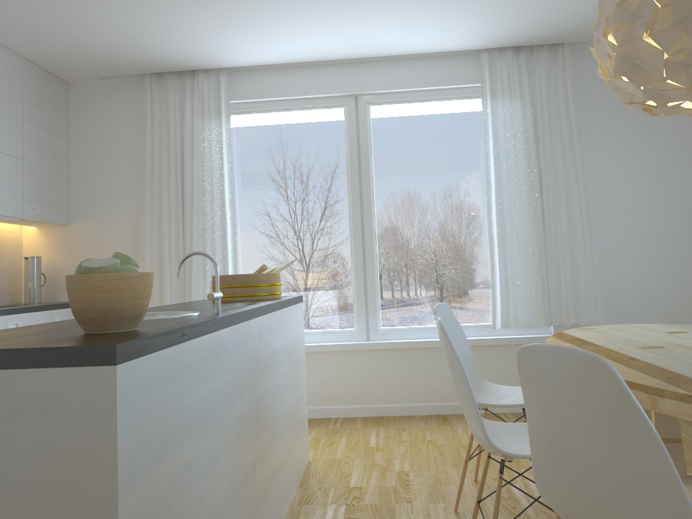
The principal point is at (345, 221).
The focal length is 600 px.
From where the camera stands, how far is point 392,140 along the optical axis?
185 inches

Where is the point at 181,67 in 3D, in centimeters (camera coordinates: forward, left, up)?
(461, 127, 119)

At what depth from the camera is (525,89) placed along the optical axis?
14.7 ft

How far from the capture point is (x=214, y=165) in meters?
4.62

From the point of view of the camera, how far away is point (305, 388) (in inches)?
136

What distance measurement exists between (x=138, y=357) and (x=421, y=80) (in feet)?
12.4

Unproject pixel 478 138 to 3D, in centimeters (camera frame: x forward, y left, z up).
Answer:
(464, -103, 64)

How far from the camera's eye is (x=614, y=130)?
4.48 metres

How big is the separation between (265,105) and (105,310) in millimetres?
3554

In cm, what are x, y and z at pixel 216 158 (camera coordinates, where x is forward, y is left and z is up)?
(465, 101, 49)

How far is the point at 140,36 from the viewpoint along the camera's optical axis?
4.00m

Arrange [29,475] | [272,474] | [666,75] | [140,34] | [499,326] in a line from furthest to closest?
1. [499,326]
2. [140,34]
3. [272,474]
4. [666,75]
5. [29,475]

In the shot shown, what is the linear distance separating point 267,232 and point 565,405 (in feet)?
12.0

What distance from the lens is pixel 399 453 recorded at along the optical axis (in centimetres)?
350

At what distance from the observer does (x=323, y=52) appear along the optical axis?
14.5 feet

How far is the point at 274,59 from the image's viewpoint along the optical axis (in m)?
4.52

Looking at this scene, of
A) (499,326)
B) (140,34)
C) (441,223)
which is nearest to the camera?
(140,34)

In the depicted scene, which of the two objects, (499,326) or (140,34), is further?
(499,326)

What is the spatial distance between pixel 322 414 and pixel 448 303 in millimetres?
1266

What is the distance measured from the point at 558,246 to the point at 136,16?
3.26 metres

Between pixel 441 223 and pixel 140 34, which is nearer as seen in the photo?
pixel 140 34

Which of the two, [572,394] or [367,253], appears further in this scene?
[367,253]

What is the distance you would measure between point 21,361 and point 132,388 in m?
0.21
